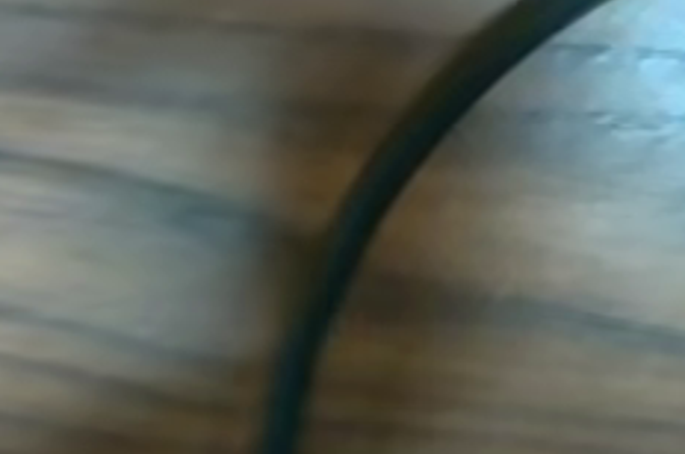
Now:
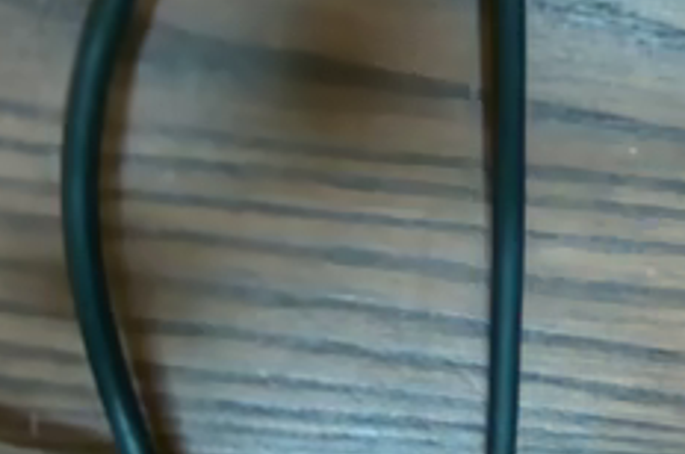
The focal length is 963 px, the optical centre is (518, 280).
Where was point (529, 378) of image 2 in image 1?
out of view
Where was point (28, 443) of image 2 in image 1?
out of view
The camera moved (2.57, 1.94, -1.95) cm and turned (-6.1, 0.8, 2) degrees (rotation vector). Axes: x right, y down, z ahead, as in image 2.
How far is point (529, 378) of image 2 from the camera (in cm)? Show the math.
In image 1: out of view, so can't triangulate
Estimated depth ~ 13.1 cm
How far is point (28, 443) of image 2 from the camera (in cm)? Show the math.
In image 1: out of view, so can't triangulate
Estimated depth ~ 12.6 cm
